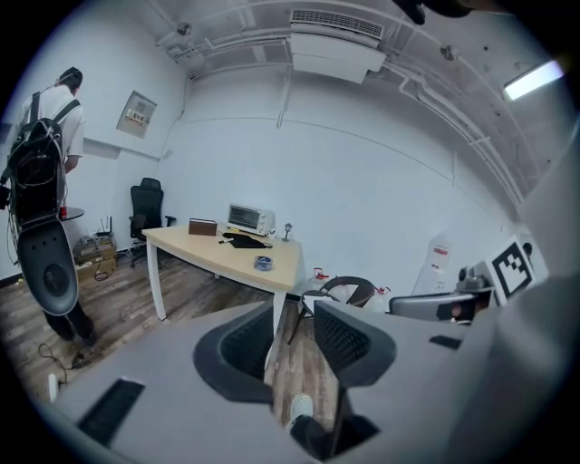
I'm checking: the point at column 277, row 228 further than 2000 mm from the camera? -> No.
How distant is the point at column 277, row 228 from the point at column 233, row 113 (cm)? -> Roughly 171 cm.
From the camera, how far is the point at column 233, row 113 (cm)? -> Roughly 143 cm.
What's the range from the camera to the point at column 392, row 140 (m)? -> Roughly 1.27 m.
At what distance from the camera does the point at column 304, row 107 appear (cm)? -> Roughly 134 cm.
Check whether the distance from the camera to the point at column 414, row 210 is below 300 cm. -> Yes.
